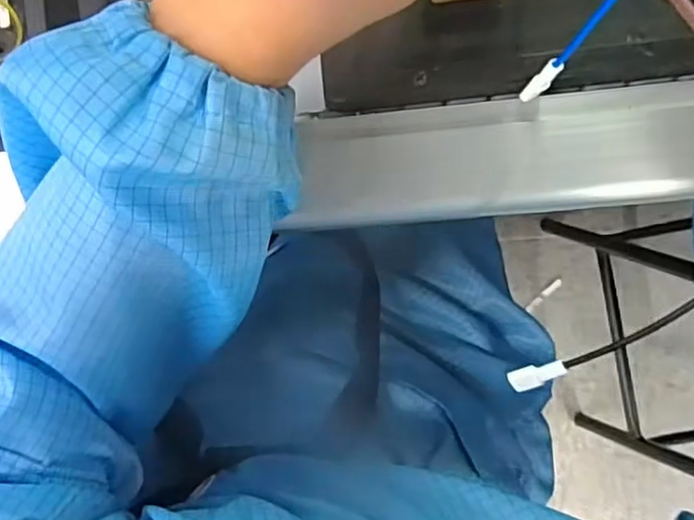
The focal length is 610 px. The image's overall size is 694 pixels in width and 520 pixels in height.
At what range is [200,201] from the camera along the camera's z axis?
0.629 feet

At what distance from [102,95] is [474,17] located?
0.557 ft

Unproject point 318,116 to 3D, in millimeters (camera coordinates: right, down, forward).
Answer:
(-14, -65, 274)

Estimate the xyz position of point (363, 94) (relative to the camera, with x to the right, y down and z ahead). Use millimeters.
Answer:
(6, -74, 268)

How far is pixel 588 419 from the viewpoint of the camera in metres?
1.077

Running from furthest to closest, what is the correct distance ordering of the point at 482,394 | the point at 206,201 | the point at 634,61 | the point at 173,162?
the point at 482,394, the point at 634,61, the point at 206,201, the point at 173,162

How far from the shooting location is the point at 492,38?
0.880 feet

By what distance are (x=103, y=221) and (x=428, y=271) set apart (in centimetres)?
33.1

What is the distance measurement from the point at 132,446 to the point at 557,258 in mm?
898

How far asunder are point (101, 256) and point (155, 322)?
44mm

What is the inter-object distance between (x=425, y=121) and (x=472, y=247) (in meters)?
0.281

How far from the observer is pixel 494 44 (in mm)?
269

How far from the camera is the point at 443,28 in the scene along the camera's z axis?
0.266 metres

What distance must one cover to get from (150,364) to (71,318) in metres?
0.057

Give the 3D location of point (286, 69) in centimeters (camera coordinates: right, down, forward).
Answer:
(-2.0, -6.0, 18.6)

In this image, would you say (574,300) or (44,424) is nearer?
(44,424)

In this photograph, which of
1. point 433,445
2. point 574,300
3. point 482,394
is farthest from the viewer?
point 574,300

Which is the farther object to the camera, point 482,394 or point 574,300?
point 574,300

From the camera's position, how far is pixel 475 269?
1.717ft

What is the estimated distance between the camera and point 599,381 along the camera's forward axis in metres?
1.083

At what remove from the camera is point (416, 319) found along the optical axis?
45.8 cm

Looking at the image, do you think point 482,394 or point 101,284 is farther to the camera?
point 482,394

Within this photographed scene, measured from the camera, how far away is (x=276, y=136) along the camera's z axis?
0.184 m
